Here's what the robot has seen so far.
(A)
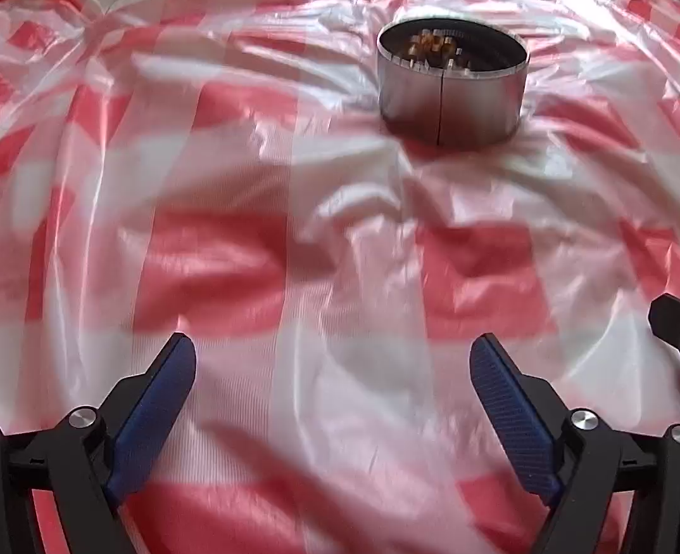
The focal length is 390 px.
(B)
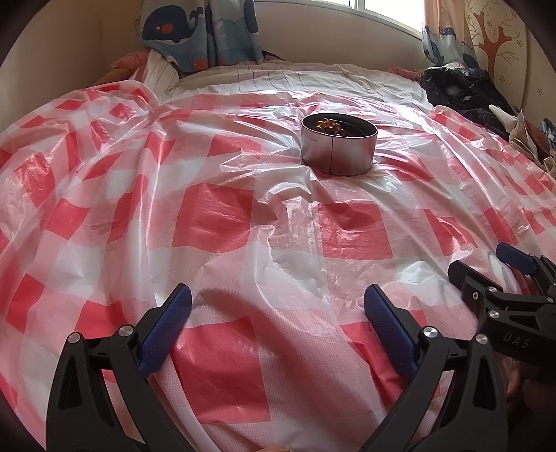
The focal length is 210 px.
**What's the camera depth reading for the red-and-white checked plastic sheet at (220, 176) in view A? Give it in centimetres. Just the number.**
15.9

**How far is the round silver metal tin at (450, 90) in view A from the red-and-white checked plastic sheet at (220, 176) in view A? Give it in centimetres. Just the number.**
12.9

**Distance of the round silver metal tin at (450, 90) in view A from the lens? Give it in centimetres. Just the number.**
18.7

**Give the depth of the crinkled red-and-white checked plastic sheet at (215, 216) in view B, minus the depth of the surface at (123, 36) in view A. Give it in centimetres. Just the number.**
-8.3

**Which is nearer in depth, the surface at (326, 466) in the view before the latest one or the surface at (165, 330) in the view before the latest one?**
surface at (326, 466) in the view before the latest one

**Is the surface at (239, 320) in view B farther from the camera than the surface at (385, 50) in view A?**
no

